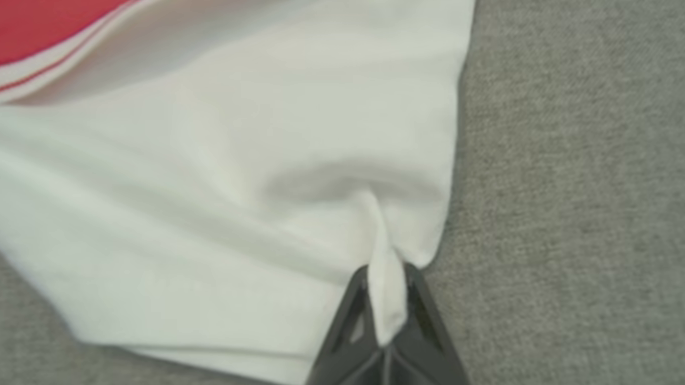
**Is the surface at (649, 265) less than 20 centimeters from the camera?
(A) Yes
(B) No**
(A) Yes

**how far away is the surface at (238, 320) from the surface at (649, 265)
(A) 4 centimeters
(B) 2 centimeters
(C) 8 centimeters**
(C) 8 centimeters

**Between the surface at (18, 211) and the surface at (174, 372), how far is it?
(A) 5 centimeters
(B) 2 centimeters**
(A) 5 centimeters

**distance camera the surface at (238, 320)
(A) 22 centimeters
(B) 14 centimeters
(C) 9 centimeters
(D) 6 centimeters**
(C) 9 centimeters

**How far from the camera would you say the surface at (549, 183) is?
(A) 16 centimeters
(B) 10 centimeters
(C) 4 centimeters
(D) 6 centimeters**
(B) 10 centimeters

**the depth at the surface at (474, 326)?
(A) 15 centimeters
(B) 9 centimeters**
(B) 9 centimeters

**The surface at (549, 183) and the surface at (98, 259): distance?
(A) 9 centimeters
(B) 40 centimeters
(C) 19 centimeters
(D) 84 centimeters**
(A) 9 centimeters

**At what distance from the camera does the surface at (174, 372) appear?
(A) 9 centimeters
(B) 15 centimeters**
(A) 9 centimeters

